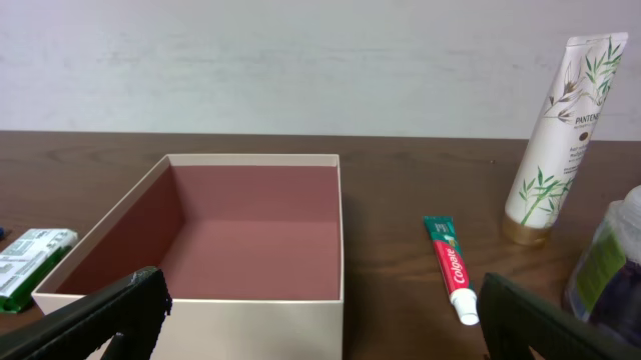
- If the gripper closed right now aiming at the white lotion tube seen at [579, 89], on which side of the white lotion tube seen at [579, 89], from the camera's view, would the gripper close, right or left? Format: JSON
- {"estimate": "left"}
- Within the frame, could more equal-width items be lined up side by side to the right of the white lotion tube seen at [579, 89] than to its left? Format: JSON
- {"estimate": "no"}
